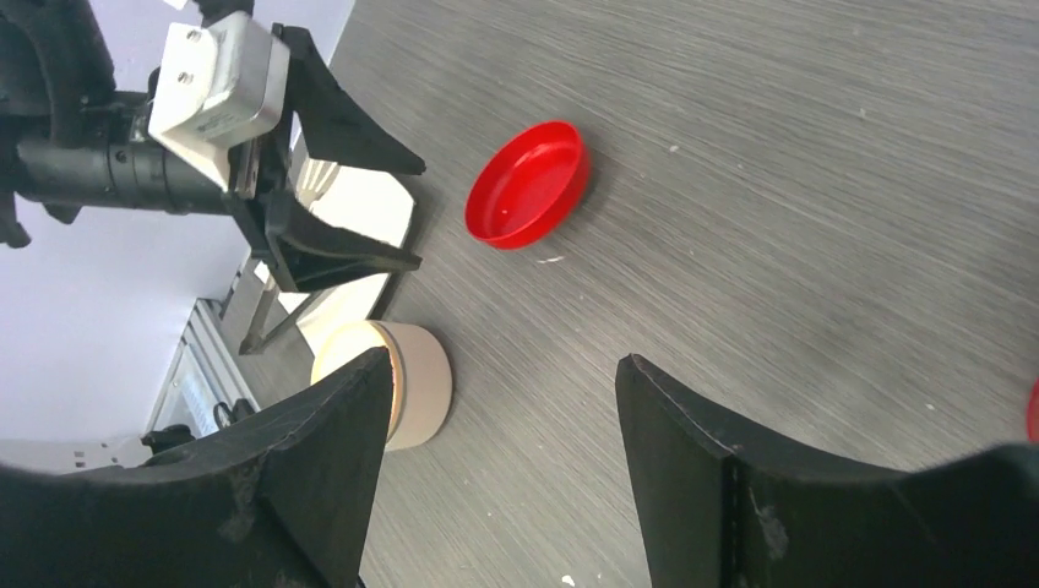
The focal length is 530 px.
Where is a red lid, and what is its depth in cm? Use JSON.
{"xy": [527, 184], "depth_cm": 44.0}
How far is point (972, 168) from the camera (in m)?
0.271
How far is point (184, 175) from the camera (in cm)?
26.7
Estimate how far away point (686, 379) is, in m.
0.350
